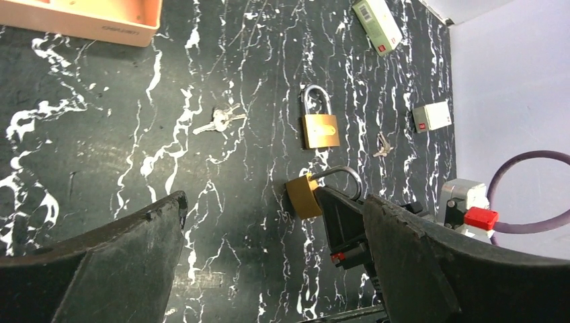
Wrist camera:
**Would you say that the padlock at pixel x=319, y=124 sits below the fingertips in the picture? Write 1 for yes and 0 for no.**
0

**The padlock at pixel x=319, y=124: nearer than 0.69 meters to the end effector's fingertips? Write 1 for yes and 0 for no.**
1

